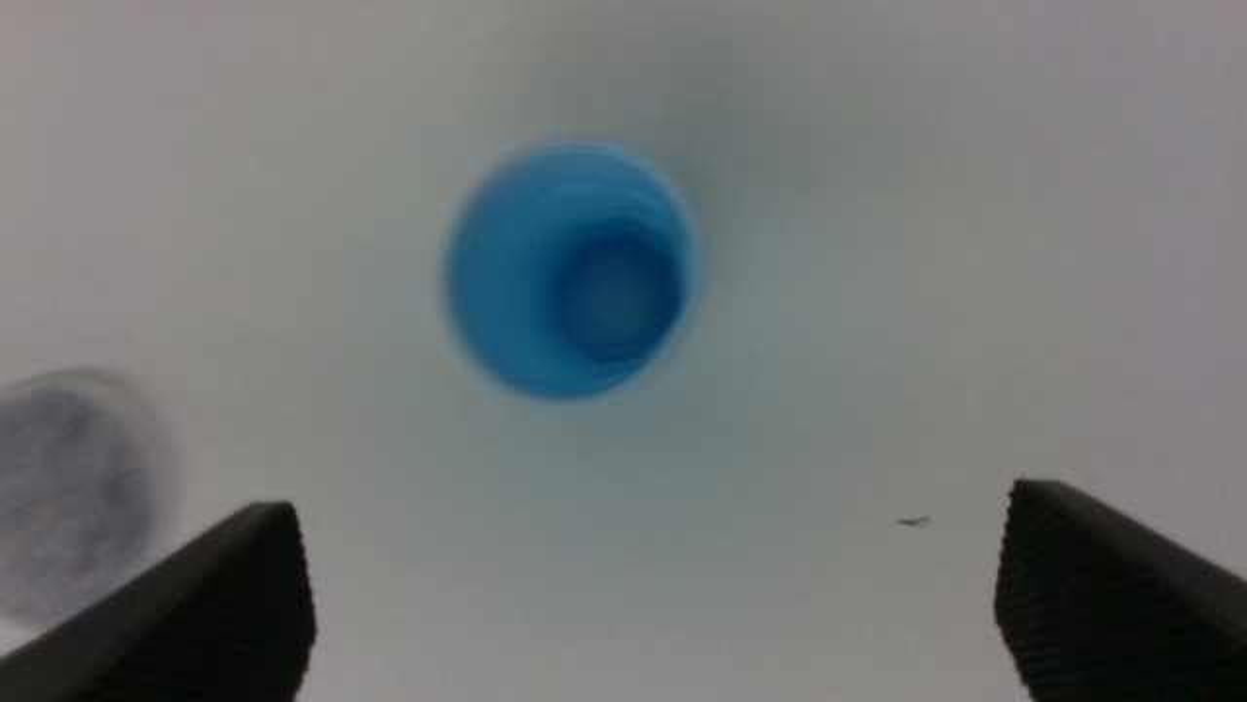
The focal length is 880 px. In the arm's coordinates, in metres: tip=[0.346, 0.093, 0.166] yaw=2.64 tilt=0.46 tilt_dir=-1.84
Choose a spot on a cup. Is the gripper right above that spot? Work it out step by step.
Cup: at (571, 272)
Where the gripper would land: (703, 504)
Gap right in the picture ≈ -0.044 m
Gap up in the picture ≈ 0.078 m
Picture right, in the arm's axes = (cos(yaw), sin(yaw)) = (cos(2.64), sin(2.64)) = (-0.877, 0.481)
Picture up, in the arm's axes = (-sin(yaw), cos(yaw)) = (-0.481, -0.877)
Move = gap right × picture right + gap up × picture up = -0.044 × (-0.877, 0.481) + 0.078 × (-0.481, -0.877) = (0.001, -0.090) m
Target = tip + move = (0.346, 0.093) + (0.001, -0.090) = (0.347, 0.003) m
Length of the move = √(0.001² + (-0.090)²) = 0.090 m
Lined up (within 0.02 m)? 0.090 ≥ 0.02, so no
